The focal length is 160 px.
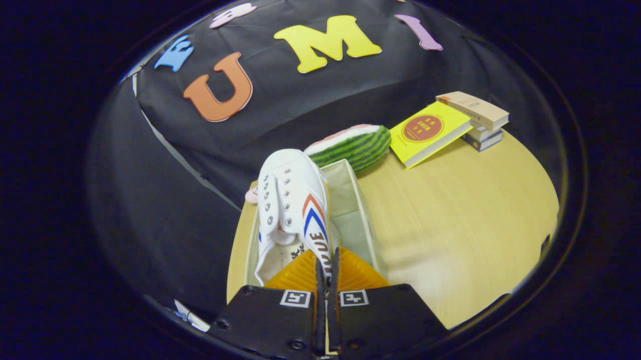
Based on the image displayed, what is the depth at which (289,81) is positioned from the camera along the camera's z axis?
1.425ft

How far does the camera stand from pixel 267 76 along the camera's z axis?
0.414m

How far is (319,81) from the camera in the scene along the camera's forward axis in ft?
1.445

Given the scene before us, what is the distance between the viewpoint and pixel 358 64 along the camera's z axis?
1.318 ft

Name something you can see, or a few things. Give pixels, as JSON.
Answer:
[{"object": "light wooden table", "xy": [460, 225]}, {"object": "open storage box", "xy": [353, 210]}, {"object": "yellow book", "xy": [428, 132]}, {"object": "watermelon-slice plush", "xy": [358, 145]}]

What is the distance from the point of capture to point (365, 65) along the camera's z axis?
1.322 ft
